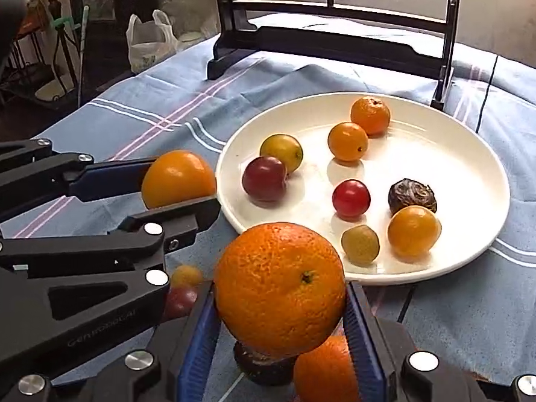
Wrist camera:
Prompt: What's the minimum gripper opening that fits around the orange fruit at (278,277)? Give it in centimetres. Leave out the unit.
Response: 4.0

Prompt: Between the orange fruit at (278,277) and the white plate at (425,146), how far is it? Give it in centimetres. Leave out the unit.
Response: 30.5

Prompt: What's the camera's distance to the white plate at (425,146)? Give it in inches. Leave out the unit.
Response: 14.2

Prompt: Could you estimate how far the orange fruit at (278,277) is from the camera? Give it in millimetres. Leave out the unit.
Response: 105

